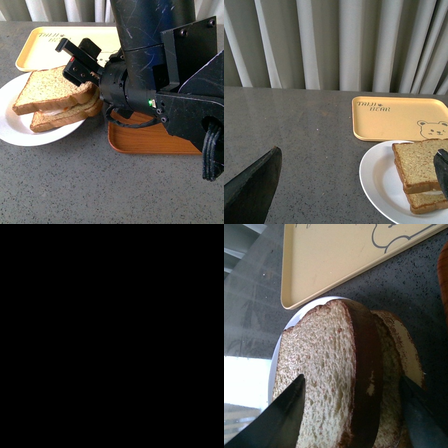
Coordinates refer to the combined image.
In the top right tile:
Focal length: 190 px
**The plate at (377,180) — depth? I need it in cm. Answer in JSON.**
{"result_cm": 36.6}

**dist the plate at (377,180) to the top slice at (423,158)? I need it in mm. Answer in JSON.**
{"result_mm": 95}

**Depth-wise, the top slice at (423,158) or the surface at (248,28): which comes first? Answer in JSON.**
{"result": "top slice at (423,158)"}

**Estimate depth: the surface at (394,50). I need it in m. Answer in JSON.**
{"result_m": 0.624}

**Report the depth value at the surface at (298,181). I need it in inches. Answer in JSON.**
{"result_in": 14.6}

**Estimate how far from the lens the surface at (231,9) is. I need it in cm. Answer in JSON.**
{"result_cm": 58.2}

